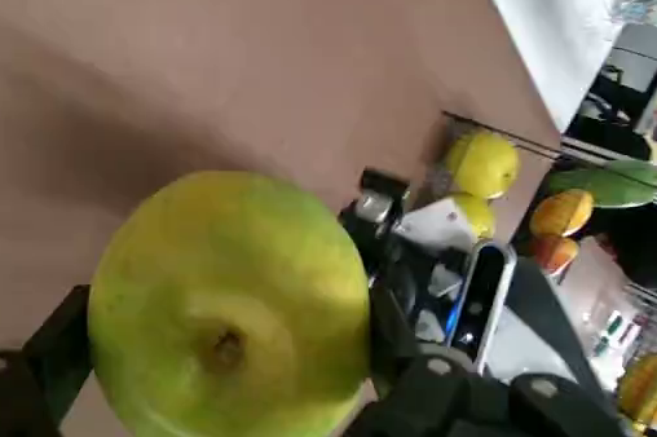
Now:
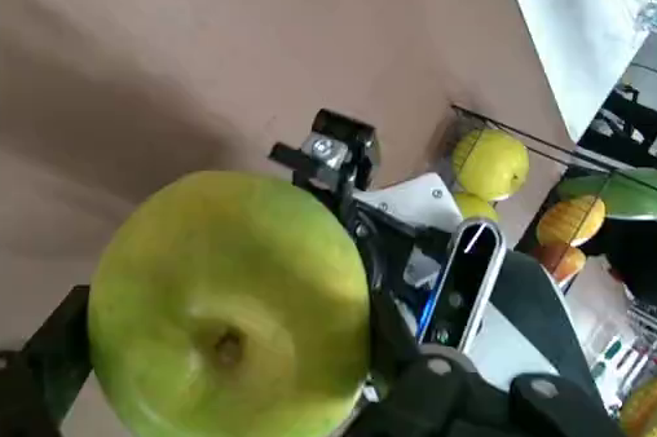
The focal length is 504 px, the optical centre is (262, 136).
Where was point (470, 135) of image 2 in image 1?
[461, 139]
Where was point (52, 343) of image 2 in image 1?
on the gripper
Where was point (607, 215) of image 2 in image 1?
[595, 205]
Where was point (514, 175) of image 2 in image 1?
[505, 173]
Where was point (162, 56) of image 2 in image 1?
[176, 98]
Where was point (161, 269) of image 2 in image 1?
moved
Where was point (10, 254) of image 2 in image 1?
[50, 290]
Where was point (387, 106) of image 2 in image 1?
[382, 120]
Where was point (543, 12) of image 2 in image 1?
[523, 16]
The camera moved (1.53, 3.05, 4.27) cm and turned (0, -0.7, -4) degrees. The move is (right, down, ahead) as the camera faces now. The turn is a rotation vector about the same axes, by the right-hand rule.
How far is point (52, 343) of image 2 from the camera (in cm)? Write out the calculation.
Match in image 1: it moves with the camera, so can't triangulate
Depth: about 11.3 cm
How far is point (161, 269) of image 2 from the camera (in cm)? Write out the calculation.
Match in image 1: it moved, so can't triangulate
Depth: about 11.9 cm
